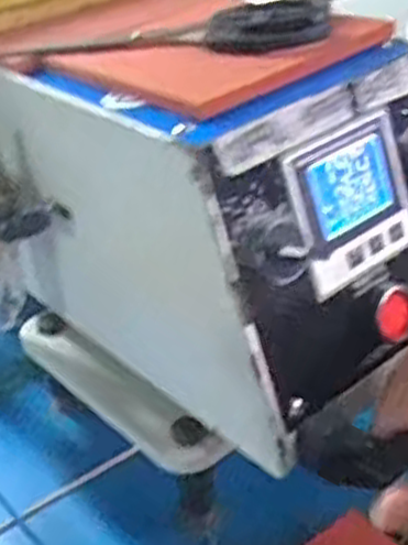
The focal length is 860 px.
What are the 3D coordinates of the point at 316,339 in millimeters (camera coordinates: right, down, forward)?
(54, 32, 415)

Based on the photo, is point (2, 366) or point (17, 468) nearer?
point (17, 468)

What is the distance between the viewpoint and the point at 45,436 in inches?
23.50

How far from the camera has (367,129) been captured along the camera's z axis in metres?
0.406

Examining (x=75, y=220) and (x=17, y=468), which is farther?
(x=17, y=468)

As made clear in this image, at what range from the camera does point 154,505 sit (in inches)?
20.81

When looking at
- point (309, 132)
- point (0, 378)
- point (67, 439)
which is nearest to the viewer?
point (309, 132)

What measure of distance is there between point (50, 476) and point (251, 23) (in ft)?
1.032

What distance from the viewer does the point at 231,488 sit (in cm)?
51.2

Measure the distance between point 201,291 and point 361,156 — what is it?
0.326 feet

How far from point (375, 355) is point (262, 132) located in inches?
4.97

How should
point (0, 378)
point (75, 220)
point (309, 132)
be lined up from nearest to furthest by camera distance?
point (309, 132)
point (75, 220)
point (0, 378)

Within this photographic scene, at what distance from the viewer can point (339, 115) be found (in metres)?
0.393

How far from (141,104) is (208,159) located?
6.4 centimetres

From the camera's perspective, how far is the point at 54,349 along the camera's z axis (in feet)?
1.857

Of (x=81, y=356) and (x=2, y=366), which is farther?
(x=2, y=366)

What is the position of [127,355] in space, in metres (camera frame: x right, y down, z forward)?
(-0.044, 0.047, 0.492)

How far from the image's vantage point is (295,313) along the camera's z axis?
0.413 metres

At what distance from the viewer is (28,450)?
0.589m

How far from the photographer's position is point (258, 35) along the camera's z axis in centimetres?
42.3

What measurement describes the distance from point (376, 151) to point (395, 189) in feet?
0.076

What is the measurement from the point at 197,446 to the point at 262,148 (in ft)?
0.602

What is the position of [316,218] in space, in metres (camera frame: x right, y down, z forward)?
(0.051, -0.025, 0.388)
